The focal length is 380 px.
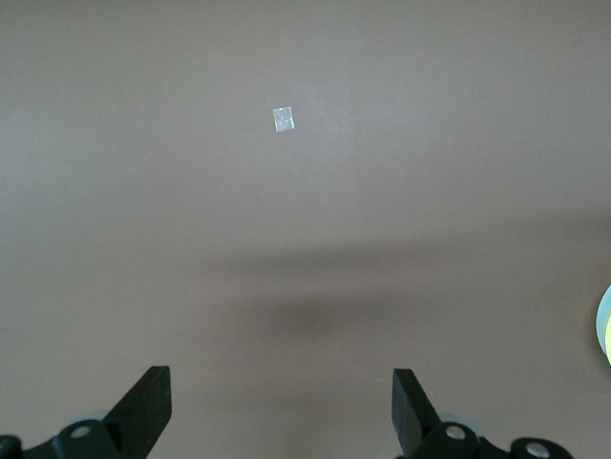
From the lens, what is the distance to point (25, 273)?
562 mm

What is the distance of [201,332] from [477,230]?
0.418m

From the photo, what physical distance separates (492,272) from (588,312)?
5.67 inches

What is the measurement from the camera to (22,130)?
52.4 cm

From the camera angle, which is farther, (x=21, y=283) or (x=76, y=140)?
(x=21, y=283)

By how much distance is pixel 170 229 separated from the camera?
21.01 inches

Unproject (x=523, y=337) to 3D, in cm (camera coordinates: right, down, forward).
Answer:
(30.7, 15.3, 52.5)

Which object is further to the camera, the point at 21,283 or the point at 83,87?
the point at 21,283

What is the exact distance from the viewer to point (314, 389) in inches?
22.12

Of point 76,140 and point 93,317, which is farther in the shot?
point 93,317

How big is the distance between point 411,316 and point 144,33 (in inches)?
20.62

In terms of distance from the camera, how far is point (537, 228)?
1.630ft

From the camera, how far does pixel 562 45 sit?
0.457 meters

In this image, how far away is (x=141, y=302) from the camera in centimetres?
55.7

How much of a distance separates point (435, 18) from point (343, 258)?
1.061 ft

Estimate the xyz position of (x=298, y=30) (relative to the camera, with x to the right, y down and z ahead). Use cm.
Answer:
(-0.9, -25.1, 47.6)

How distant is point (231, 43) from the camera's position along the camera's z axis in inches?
19.06

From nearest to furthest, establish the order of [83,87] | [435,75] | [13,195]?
[435,75] < [83,87] < [13,195]

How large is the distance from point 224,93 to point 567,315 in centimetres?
55.6

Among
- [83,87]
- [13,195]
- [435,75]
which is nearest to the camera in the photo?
[435,75]

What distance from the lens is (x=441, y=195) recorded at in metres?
0.499

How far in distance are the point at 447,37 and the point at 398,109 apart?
10.2cm

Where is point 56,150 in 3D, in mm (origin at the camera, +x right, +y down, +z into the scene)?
(-349, -111, 526)
